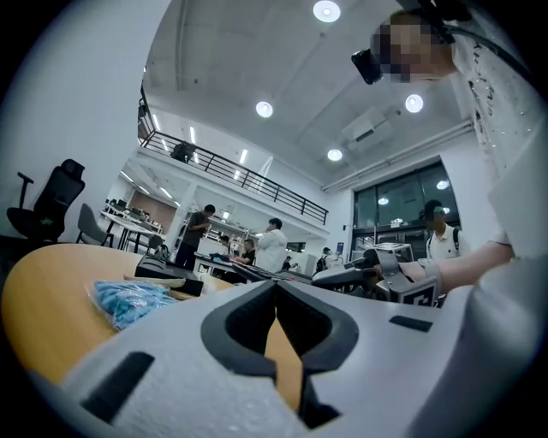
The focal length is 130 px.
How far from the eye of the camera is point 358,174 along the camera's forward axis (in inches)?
167.29

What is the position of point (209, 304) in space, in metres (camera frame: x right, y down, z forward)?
(-0.038, 0.051, 0.063)

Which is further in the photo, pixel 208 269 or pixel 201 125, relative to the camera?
pixel 201 125

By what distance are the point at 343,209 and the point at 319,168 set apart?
6.302 feet

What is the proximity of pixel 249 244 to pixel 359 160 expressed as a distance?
15.977ft

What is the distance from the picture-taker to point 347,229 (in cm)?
442.2

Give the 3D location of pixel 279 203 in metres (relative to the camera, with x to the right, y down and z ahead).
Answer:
(0.164, -0.536, 4.628)

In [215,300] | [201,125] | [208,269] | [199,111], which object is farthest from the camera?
[201,125]

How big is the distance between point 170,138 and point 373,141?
6622 mm

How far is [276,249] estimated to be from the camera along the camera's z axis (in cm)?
207.4

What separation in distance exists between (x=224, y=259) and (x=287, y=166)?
4465mm

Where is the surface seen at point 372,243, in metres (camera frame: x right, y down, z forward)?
(3.361, 0.876, 3.784)

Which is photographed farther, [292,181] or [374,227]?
[292,181]

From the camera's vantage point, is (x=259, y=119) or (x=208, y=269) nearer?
(x=208, y=269)

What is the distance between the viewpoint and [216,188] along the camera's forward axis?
11.720 feet

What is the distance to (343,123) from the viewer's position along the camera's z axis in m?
3.196

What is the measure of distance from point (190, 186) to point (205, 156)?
4.095 ft

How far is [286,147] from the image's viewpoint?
4399 millimetres

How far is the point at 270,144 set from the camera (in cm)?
432.8

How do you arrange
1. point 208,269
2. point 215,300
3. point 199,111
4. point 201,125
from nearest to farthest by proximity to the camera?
point 215,300
point 208,269
point 199,111
point 201,125

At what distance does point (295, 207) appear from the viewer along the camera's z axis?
16.078ft

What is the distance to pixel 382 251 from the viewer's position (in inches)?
7.31

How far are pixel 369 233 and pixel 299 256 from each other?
272.4 centimetres
